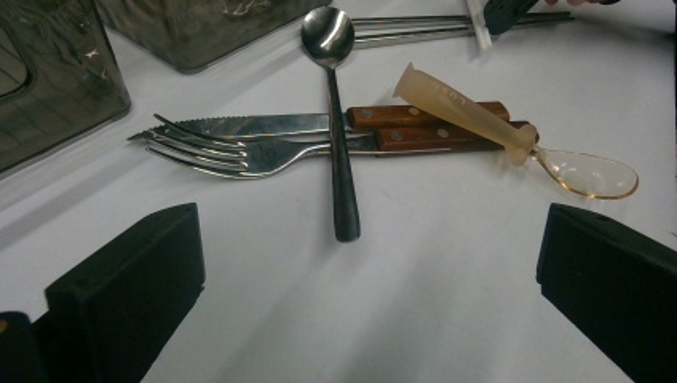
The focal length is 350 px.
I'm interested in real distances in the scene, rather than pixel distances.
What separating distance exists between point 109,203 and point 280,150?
3.02 inches

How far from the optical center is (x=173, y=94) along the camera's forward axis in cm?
19.0

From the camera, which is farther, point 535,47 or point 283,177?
point 535,47

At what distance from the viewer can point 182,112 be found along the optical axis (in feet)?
0.600

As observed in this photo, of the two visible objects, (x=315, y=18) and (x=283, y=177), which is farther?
(x=315, y=18)

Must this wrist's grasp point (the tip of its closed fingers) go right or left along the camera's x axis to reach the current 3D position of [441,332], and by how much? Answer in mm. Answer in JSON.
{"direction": "right", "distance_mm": 30}

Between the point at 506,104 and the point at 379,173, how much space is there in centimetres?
11.5

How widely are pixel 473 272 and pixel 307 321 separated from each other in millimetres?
74

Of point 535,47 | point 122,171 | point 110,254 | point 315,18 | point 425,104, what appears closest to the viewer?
point 110,254

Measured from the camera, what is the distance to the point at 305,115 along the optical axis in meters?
0.185

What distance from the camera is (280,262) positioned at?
0.140m

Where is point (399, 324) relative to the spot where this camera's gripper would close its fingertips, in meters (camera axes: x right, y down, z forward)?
(0.014, 0.043, 0.018)

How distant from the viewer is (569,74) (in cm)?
26.3

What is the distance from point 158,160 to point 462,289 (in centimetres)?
14.8

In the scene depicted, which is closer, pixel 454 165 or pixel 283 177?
pixel 283 177

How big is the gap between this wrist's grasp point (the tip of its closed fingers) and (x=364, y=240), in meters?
0.041

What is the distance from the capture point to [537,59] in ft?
0.886

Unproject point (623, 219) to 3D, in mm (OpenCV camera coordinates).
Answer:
(149, 14, 180)

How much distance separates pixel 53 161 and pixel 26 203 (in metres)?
0.023

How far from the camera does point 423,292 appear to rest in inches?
5.53

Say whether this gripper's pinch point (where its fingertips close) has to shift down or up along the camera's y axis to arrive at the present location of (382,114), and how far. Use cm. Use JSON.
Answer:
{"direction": "up", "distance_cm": 4.9}

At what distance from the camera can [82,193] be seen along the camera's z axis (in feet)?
0.481

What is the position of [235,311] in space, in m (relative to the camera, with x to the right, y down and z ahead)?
(-0.038, 0.044, 0.126)

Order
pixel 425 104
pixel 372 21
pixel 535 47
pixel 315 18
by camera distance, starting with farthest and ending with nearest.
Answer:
pixel 535 47
pixel 372 21
pixel 315 18
pixel 425 104

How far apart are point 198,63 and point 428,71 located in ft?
0.488

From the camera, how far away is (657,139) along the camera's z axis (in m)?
0.227

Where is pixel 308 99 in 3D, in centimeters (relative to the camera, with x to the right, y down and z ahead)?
(-1.7, -5.4, 20.2)
